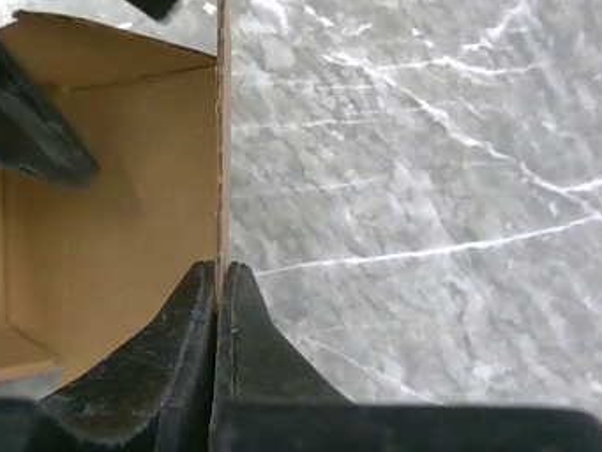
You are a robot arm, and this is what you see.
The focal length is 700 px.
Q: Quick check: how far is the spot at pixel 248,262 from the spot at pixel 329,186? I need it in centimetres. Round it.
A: 6 cm
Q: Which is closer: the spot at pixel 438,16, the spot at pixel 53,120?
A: The spot at pixel 53,120
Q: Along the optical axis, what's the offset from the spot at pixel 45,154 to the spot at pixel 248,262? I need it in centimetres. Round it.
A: 20 cm
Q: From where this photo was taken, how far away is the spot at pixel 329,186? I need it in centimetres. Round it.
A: 37 cm
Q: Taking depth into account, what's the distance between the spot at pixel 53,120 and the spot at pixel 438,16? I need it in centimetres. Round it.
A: 31 cm
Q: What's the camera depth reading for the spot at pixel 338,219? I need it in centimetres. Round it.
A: 37 cm
